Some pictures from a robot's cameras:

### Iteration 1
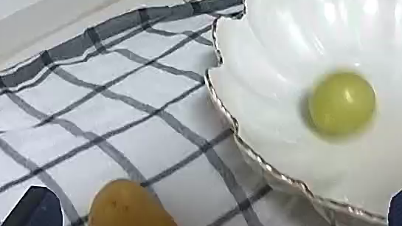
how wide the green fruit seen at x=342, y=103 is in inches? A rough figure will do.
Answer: roughly 2 in
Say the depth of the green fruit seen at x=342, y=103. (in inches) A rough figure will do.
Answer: roughly 12 in

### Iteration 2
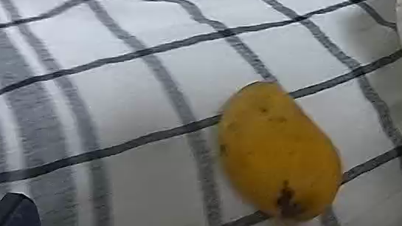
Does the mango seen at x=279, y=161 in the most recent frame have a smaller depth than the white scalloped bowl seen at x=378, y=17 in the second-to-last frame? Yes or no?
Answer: yes
